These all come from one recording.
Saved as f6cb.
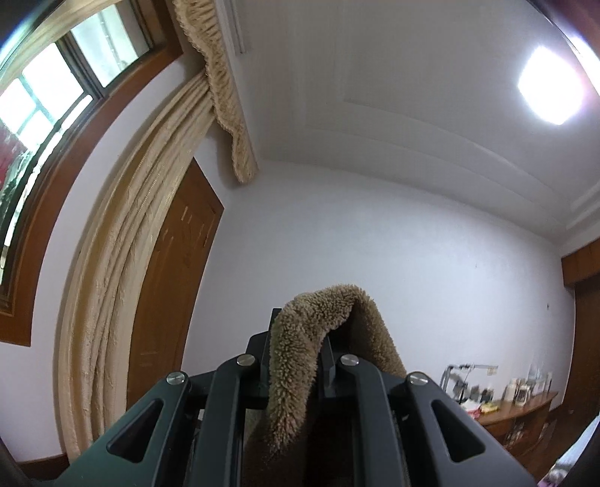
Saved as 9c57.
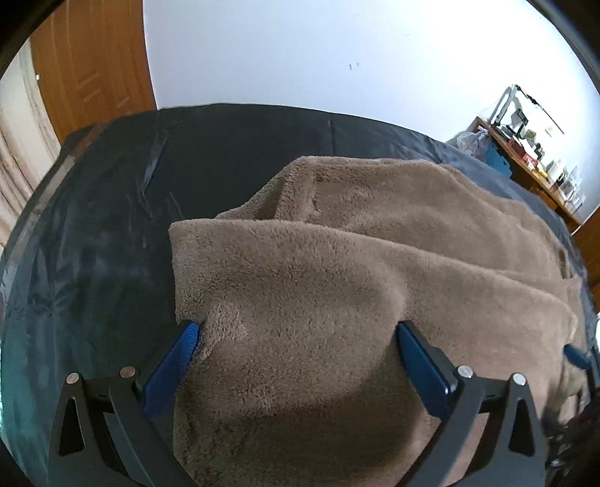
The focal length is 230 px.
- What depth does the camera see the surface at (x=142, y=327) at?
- 0.11 m.
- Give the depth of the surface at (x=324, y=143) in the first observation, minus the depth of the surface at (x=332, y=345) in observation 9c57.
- 1.81 m.
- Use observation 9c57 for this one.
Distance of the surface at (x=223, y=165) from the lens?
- 0.18 m.
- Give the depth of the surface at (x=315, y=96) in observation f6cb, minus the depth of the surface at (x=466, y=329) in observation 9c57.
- 1.34 m.
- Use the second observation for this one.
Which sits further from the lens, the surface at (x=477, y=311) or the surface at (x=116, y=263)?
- The surface at (x=116, y=263).
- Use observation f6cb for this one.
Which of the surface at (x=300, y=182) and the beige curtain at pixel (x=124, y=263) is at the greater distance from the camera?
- The surface at (x=300, y=182).
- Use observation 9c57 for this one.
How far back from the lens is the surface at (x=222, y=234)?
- 0.10 m.
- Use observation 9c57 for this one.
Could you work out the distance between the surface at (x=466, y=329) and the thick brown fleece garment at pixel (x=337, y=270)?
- 0.08 m.
